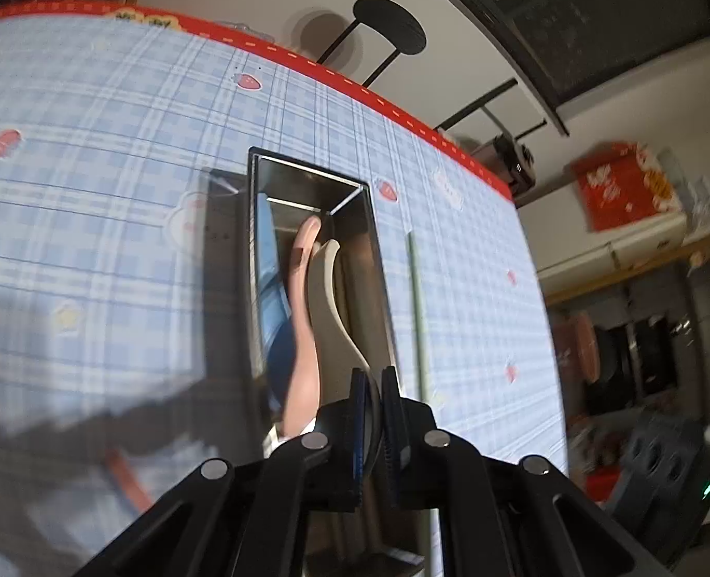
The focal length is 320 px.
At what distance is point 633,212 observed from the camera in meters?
1.146

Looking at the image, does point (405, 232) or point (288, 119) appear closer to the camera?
point (288, 119)

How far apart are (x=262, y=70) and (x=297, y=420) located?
317 millimetres

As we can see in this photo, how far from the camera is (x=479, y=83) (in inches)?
41.45

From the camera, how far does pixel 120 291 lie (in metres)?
0.140

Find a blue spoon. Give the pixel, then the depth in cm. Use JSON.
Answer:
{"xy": [266, 278], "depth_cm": 18.0}

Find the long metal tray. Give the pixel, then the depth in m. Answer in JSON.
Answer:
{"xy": [374, 257], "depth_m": 0.215}

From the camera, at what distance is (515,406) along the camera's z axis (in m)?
0.351

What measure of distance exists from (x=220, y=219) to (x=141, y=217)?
0.054m

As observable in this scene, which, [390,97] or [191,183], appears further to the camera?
[390,97]

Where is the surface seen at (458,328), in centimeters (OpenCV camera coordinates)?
(10.7, 4.1, 31.9)

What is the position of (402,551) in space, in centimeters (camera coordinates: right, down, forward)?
(3.0, 18.0, 16.3)

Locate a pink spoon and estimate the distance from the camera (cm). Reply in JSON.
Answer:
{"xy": [302, 330], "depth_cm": 17.9}

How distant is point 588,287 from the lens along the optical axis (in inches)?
65.73

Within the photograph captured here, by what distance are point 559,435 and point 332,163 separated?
1.791 feet

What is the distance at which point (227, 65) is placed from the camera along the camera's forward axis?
234 millimetres

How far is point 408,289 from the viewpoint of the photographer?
28.7 cm

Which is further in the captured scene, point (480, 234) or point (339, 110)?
point (480, 234)

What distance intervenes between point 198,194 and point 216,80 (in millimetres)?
131

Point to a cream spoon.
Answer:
(327,299)

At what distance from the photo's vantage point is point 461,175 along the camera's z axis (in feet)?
1.499
